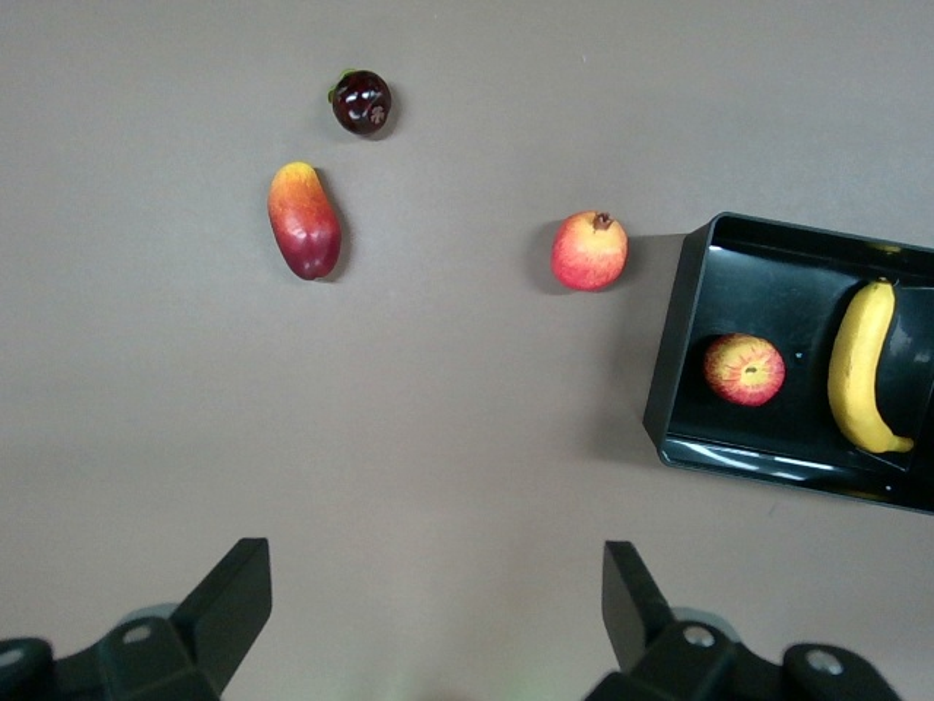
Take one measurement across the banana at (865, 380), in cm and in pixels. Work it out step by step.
Actual size ≈ 16.8 cm
Edge pixels: (855, 294), (874, 452)
Apparent size = √((874 - 855)² + (452 - 294)²) = 159 px
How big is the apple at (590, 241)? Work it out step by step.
Actual size ≈ 7.6 cm
Edge pixels: (585, 289), (594, 211)
Apparent size = √((594 - 585)² + (289 - 211)²) = 79 px
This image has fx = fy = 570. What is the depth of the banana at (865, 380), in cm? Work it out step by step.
Depth = focal length · actual size / apparent size = 570 · 16.8 / 159 = 60.2 cm
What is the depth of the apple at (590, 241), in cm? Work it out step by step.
Depth = focal length · actual size / apparent size = 570 · 7.6 / 79 = 54.8 cm
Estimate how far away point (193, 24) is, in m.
0.60
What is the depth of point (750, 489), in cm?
64.5
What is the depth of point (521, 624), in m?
0.68
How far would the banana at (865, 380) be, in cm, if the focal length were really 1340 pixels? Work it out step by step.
Depth = focal length · actual size / apparent size = 1340 · 16.8 / 159 = 141.6 cm
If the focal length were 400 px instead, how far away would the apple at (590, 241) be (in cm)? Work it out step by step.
Depth = focal length · actual size / apparent size = 400 · 7.6 / 79 = 38.5 cm
